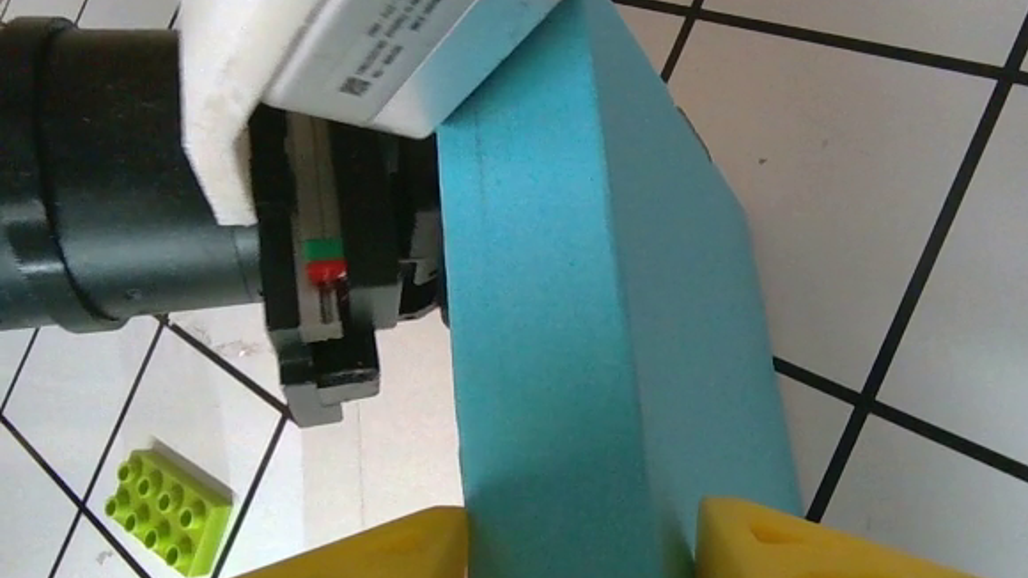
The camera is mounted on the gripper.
The real width of the green brick seen at (179, 515) is roughly 3.5 centimeters.
The depth of the green brick seen at (179, 515) is 28.9 centimeters.
